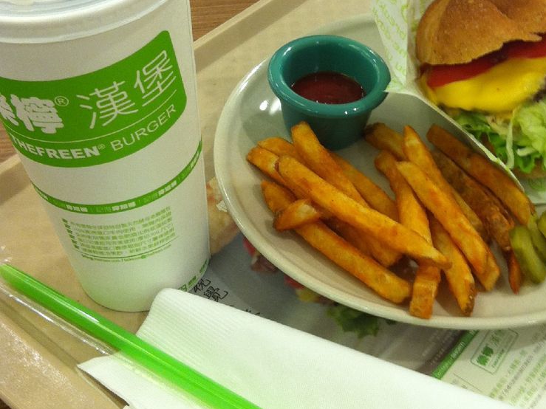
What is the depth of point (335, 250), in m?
0.419
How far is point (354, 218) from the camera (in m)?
0.419
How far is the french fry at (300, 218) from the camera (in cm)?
42.5
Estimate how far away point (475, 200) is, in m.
0.457
